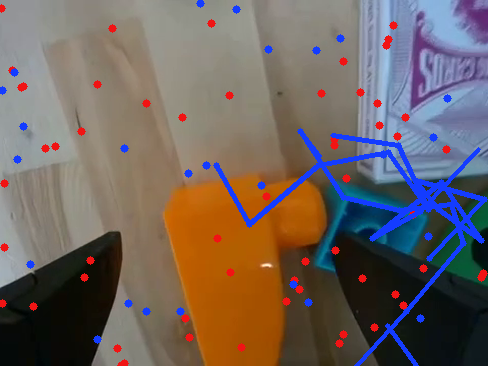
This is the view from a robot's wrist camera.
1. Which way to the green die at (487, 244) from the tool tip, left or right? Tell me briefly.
Hmm, right.
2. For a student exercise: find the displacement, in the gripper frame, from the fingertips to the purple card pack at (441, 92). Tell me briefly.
I'd say 7.2cm to the right, 4.8cm up and 1.9cm forward.
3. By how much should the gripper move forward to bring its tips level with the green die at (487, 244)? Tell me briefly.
Roughly 0.8cm ahead of the tips.
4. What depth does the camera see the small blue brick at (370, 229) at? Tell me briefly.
Maybe 12.5cm.
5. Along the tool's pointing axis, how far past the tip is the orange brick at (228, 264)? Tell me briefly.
About 0.7cm, forward only.
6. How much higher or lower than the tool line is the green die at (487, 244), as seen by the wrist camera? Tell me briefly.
Moving 0.5cm down aligns it.
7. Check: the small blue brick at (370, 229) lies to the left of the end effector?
No.
